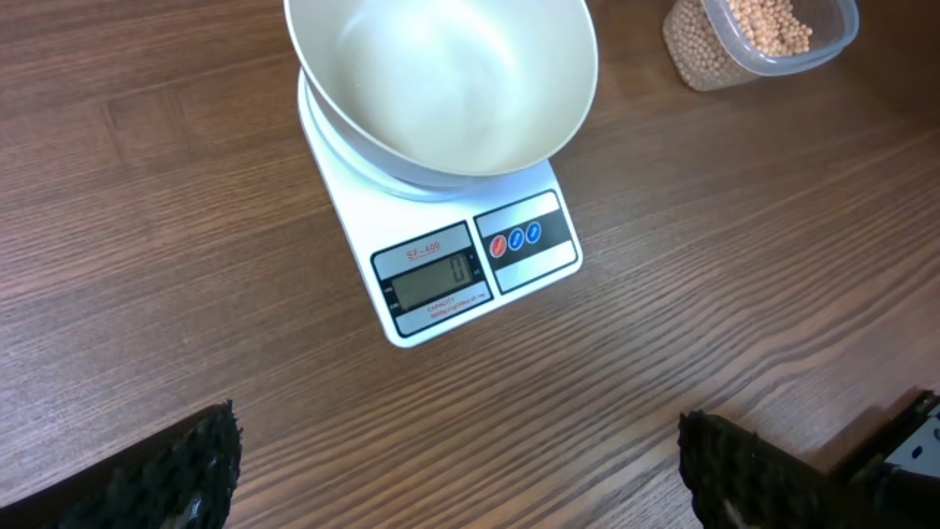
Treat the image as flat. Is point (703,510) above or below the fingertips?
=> Below.
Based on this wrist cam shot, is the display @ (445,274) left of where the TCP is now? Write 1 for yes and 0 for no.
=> 1
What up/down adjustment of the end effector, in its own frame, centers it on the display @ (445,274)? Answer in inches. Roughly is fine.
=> Down by 3 inches.
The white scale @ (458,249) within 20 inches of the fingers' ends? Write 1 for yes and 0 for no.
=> 1
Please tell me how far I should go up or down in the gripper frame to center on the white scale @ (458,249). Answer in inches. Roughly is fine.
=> Down by 2 inches.
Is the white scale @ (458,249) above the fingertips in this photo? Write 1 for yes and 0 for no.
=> 1.
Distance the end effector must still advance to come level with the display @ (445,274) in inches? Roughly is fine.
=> 8 inches.
